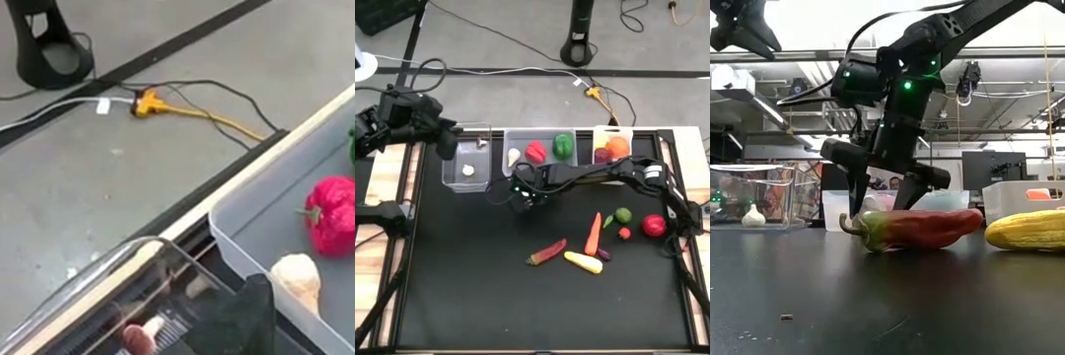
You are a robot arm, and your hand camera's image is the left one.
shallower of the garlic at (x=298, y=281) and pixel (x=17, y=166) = the garlic at (x=298, y=281)
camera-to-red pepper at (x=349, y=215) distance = 41 cm
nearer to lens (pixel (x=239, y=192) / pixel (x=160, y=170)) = pixel (x=239, y=192)
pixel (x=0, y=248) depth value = 152 cm
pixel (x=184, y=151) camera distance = 167 cm
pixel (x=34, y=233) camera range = 154 cm
